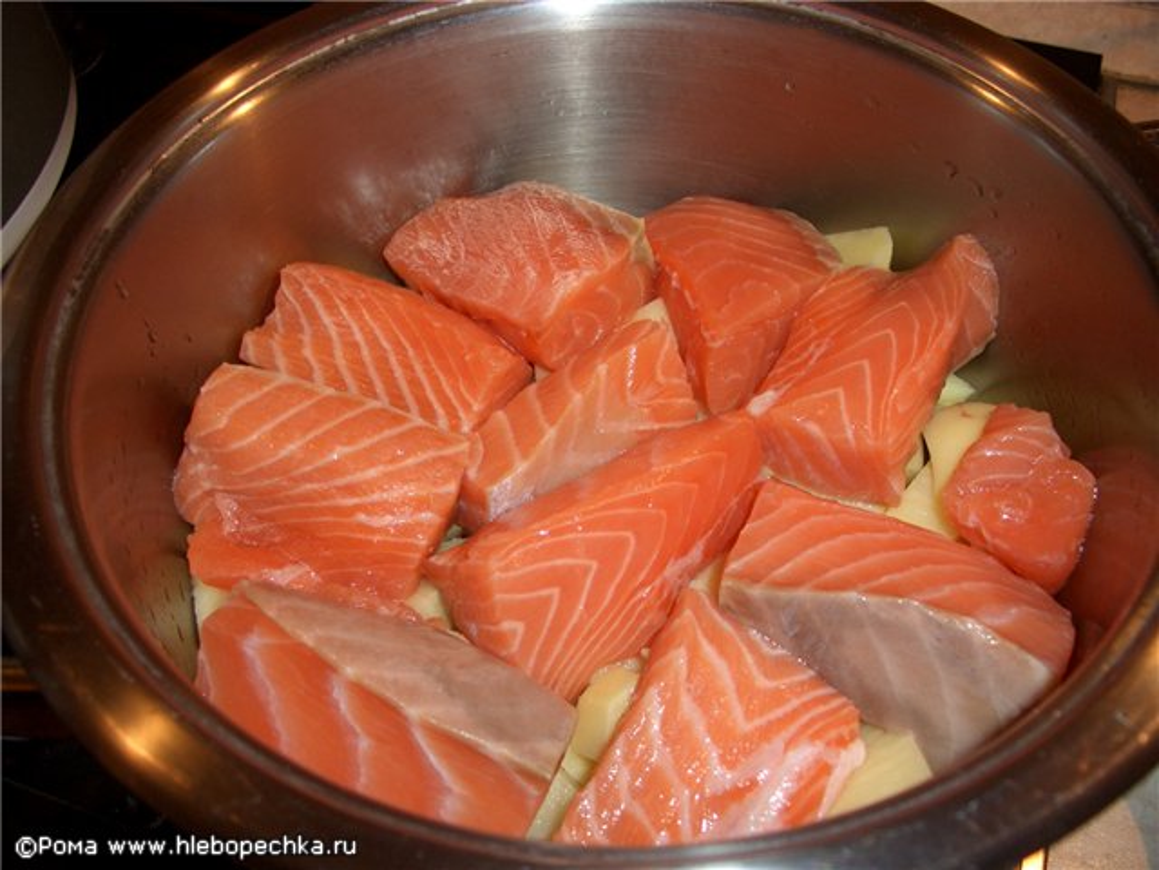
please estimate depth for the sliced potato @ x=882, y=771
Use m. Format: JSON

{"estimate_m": 0.364}

